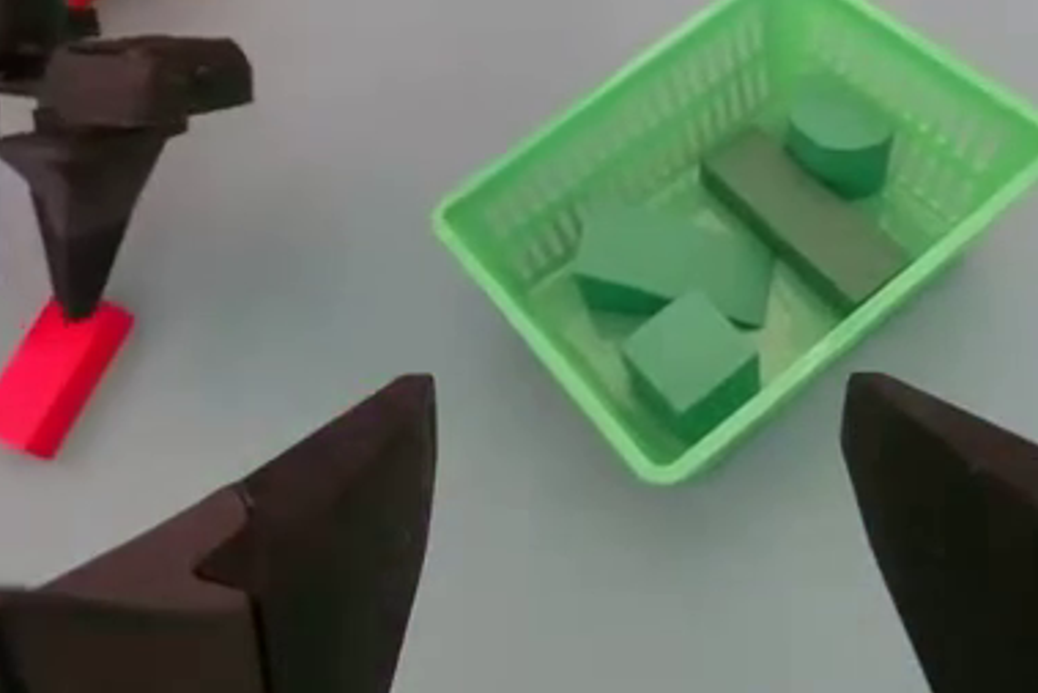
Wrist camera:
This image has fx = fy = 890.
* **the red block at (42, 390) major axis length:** 50 millimeters
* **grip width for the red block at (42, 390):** 33 millimeters
